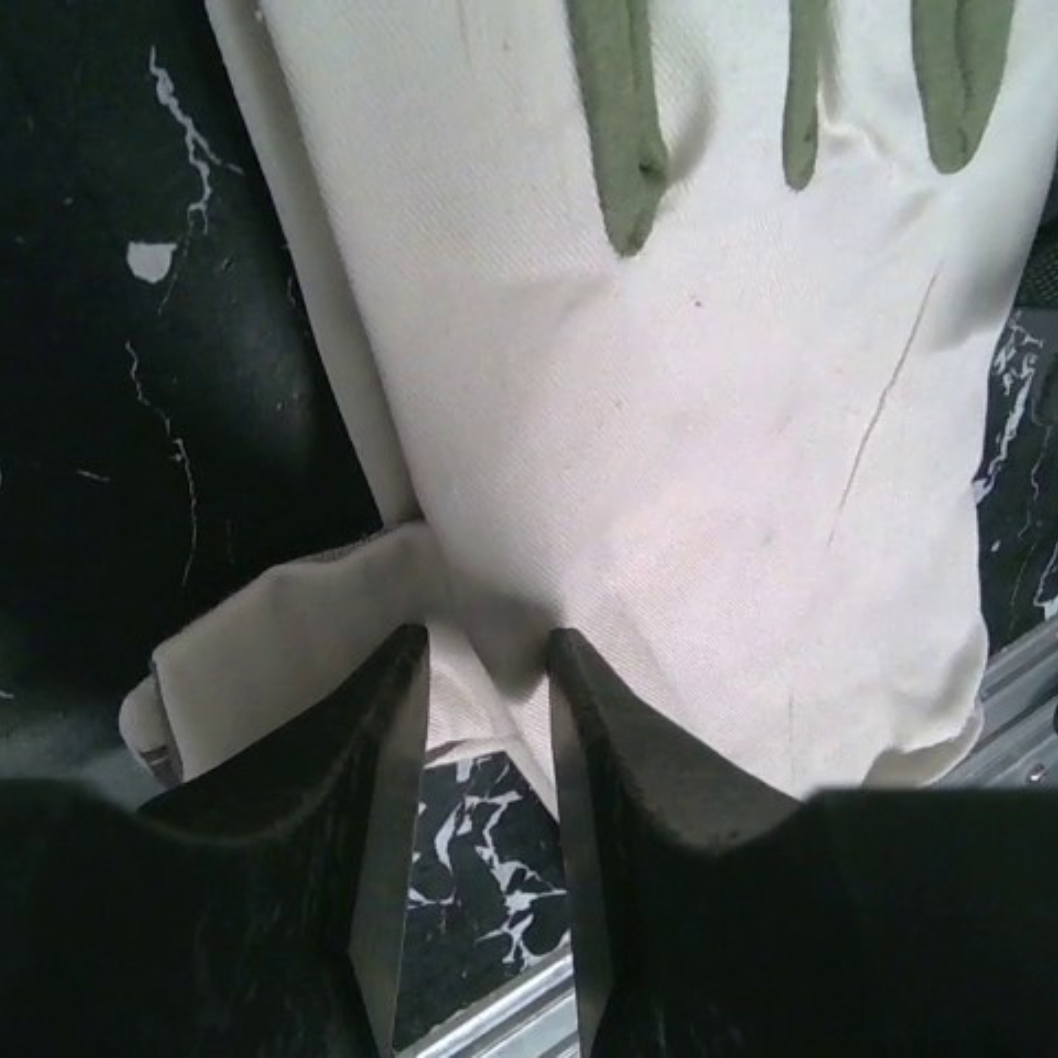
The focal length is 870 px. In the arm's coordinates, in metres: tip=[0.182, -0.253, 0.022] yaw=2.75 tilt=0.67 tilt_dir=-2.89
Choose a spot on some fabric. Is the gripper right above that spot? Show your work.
Fabric: pixel (695, 450)
Spot straight below the gripper: (485, 645)
Gap right in the picture ≈ 0.038 m
Gap up in the picture ≈ 0.030 m
Picture right, in the arm's axes = (cos(yaw), sin(yaw)) = (cos(2.75), sin(2.75)) = (-0.924, 0.382)
Picture up, in the arm's axes = (-sin(yaw), cos(yaw)) = (-0.382, -0.924)
Move = gap right × picture right + gap up × picture up = 0.038 × (-0.924, 0.382) + 0.030 × (-0.382, -0.924) = (-0.047, -0.013) m
Target = tip + move = (0.182, -0.253) + (-0.047, -0.013) = (0.135, -0.266) m
Distance to move = √((-0.047)² + (-0.013)²) = 0.049 m
Lined up (within 0.02 m)? 0.049 ≥ 0.02, so no
